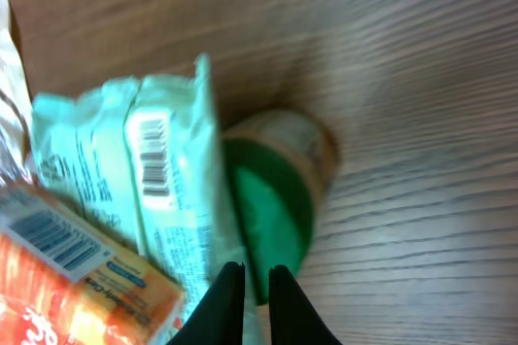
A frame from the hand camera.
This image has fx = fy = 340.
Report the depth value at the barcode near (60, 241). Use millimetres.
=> Its depth is about 107 millimetres.
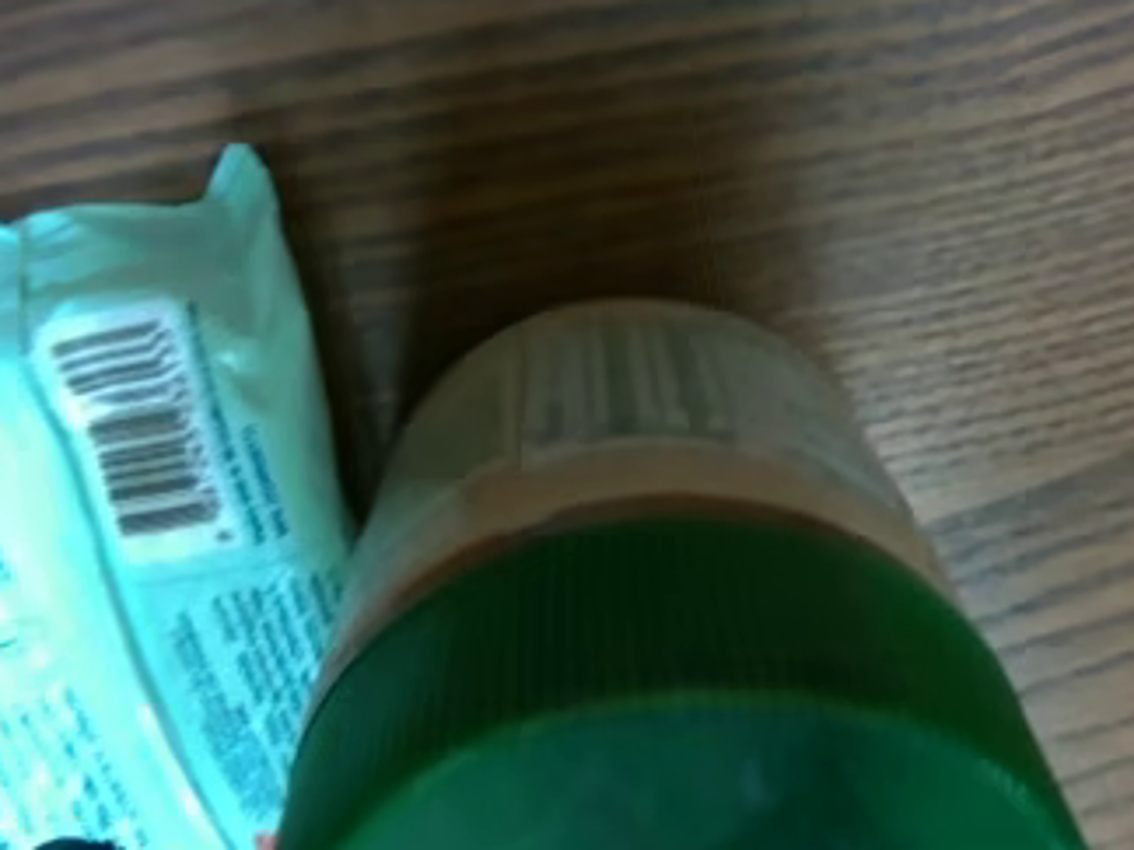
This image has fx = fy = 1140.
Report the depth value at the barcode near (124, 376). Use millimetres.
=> Its depth is about 125 millimetres.
